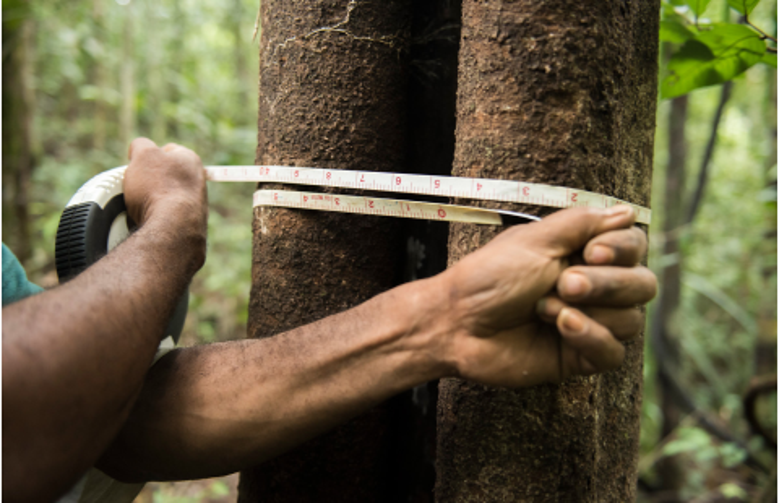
The measuring tape seen at x=109, y=205 and the white tape measure strip seen at x=414, y=185: which of them is farther from the lens? Use a full sentence. Comparing the white tape measure strip seen at x=414, y=185 and the measuring tape seen at x=109, y=205, the more distant object is the measuring tape.
